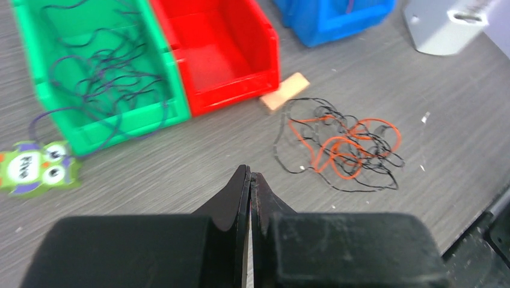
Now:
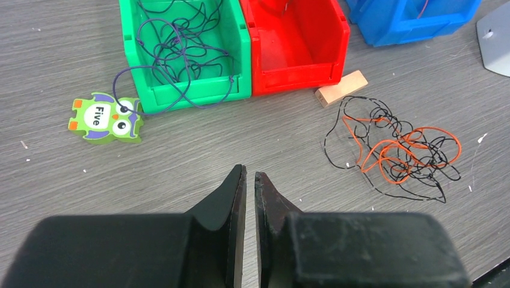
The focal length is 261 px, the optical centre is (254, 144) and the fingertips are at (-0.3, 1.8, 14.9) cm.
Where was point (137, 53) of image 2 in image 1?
[52, 95]
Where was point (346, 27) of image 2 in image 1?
[273, 34]
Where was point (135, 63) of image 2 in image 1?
[51, 107]
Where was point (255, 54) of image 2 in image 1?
[184, 76]
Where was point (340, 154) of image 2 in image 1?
[293, 158]
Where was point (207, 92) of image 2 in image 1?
[141, 122]
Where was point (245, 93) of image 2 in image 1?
[184, 116]
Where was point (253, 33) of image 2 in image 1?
[178, 55]
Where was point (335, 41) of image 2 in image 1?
[265, 48]
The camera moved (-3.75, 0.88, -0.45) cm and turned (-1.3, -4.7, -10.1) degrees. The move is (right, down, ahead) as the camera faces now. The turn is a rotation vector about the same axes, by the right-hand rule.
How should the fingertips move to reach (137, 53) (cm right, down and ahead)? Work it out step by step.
Match in image 1: (52, 95)
Lens distortion: small
Corrected for the turn = (52, 95) rotated by (1.3, 4.7, 10.1) degrees = (94, 61)
Disparity in x = 94 − 137 = -43 px
Pixels from centre = 94 − 254 = -160 px
Depth = (focal length × move right − pixels from centre × move ahead) / disparity = (261 × (-3.75) − (-160) × (-0.45)) / (-43) = (-978.75 − 72) / (-43) = -1050.75 / (-43) = 24.4 cm
Right of the camera ≈ -11.1 cm
Down from the camera ≈ -8.7 cm
Offset = (right, down, depth) − fingertips = (-11.1, -8.7, 24.4) − (-0.3, 1.8, 14.9) = (-10.8, -10.5, 9.5) cm
Between the fingers? no
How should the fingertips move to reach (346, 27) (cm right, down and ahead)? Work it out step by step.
Match in image 1: (273, 34)
Lens distortion: small
Corrected for the turn = (273, 34) rotated by (1.3, 4.7, 10.1) degrees = (315, 33)
Disparity in x = 315 − 346 = -31 px
Pixels from centre = 315 − 254 = 61 px
Depth = (focal length × move right − pixels from centre × move ahead) / disparity = (261 × (-3.75) − 61 × (-0.45)) / (-31) = (-978.75 − (-27.45)) / (-31) = -951.3 / (-31) = 30.7 cm
Right of the camera ≈ 10.8 cm
Down from the camera ≈ -14.0 cm
Offset = (right, down, depth) − fingertips = (10.8, -14.0, 30.7) − (-0.3, 1.8, 14.9) = (11.1, -15.8, 15.8) cm
Between the fingers? no
